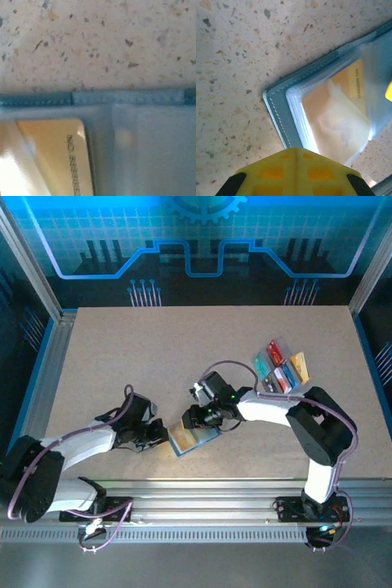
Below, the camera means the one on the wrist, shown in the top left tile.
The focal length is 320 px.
Quick one: depth of the orange card located at 53,161?

Approximately 4.7 inches.

Find the real distance, not the image one, between pixel 193,134 and the orange card located at 53,161.

My estimate is 2.0 inches.

How far into the scene is pixel 131,80, counting from the camera?

Depth: 4.4 inches.

Calculate the distance from pixel 71,5 to pixel 151,133.

Around 2.2 inches.

